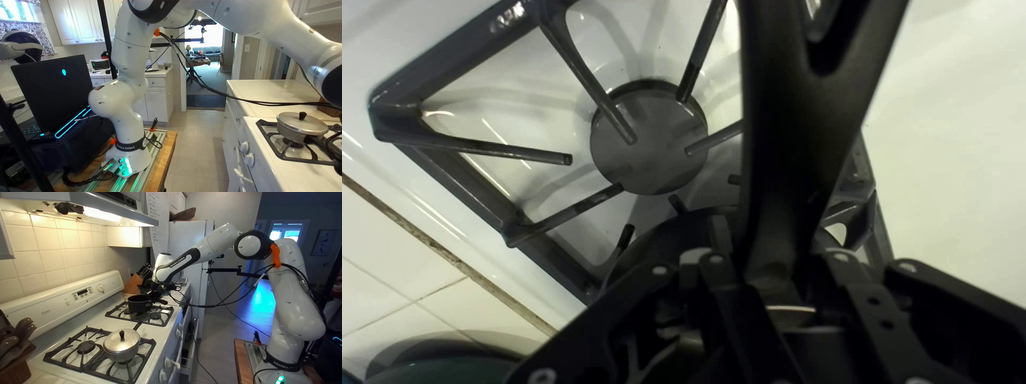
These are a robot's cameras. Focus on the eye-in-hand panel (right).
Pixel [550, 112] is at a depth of 26.9cm.
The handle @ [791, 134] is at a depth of 9.4cm.
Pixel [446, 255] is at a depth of 29.8cm.
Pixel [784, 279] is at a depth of 13.8cm.
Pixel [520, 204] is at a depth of 29.8cm.
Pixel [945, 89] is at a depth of 25.8cm.
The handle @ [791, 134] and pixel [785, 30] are 2.5cm apart.
